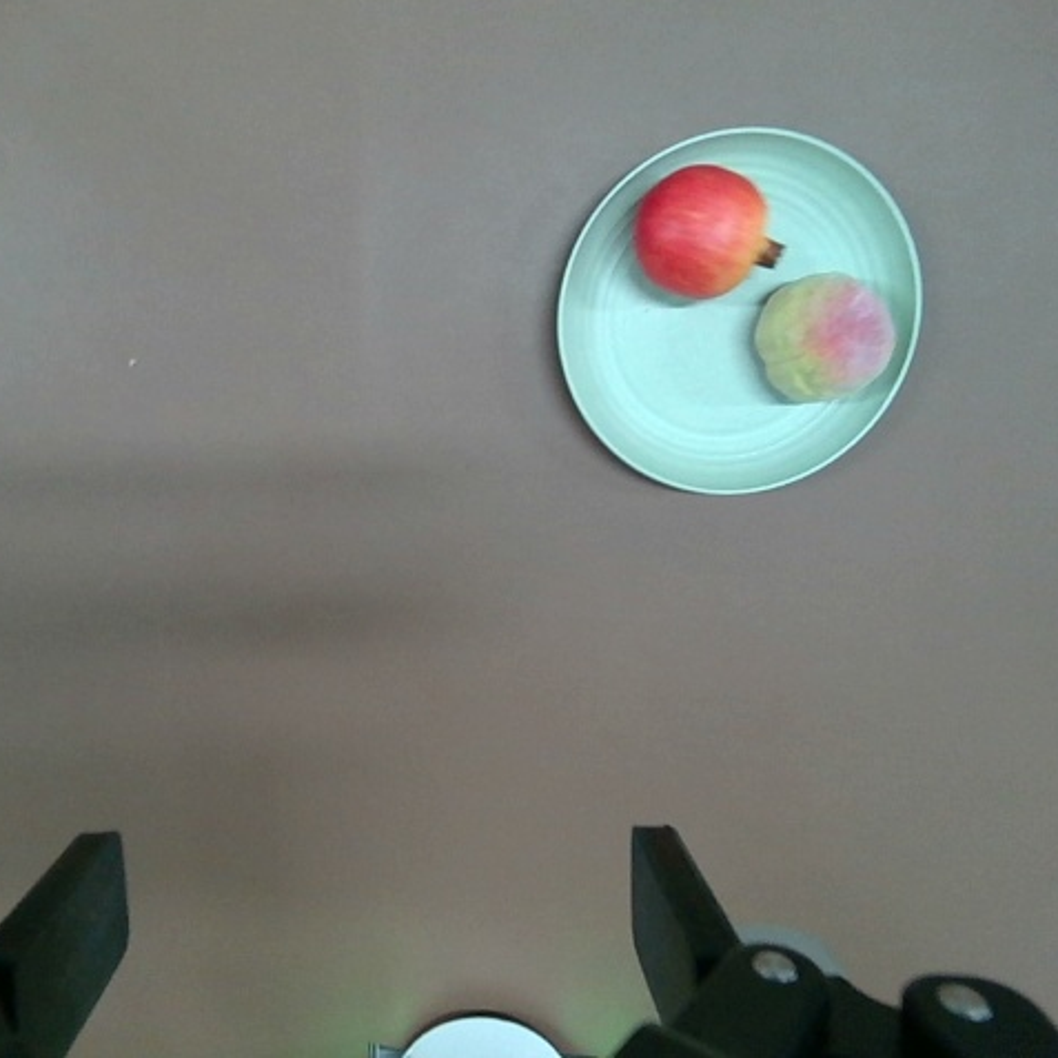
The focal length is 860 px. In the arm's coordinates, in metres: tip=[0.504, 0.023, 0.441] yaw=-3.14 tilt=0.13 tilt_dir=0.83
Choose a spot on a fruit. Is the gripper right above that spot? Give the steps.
Fruit: pixel (699, 236)
Spot straight below the gripper: (469, 481)
Error right in the picture ~ 0.134 m
Error up in the picture ~ 0.153 m
Picture right, in the arm's axes = (cos(yaw), sin(yaw)) = (cos(-3.14), sin(-3.14)) = (-1.000, -0.002)
Picture up, in the arm's axes = (-sin(yaw), cos(yaw)) = (0.002, -1.000)
Move = error right * picture right + error up * picture up = 0.134 * (-1.000, -0.002) + 0.153 * (0.002, -1.000) = (-0.134, -0.153) m
New position = tip + move = (0.504, 0.023) + (-0.134, -0.153) = (0.370, -0.130) m
Length of the move = sqrt((-0.134)**2 + (-0.153)**2) = 0.203 m
Lined up (within 0.02 m)? 0.203 >= 0.02, so no
